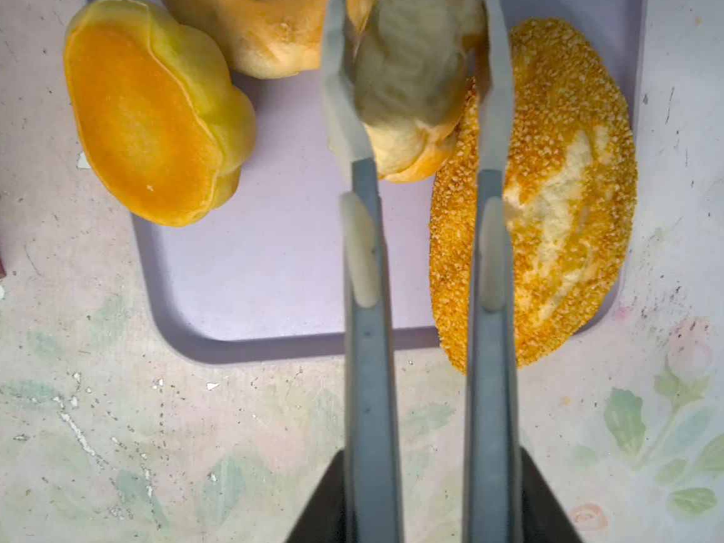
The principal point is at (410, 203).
Prompt: Determine the 3D coordinates of the small pale ridged pastry in the camera frame, defined as x forward, y left, z up, and express them in cm.
Response: (14.5, 0.4, 4.9)

Prompt: Using a camera-centered coordinate system with x forward, y left, z up, where is the seeded oval loaf, in cm?
Response: (18.0, -5.3, 1.2)

Prompt: pos of the round orange bun relative to cam, x forward, y left, z up, in cm
Response: (16.9, 10.9, 4.3)

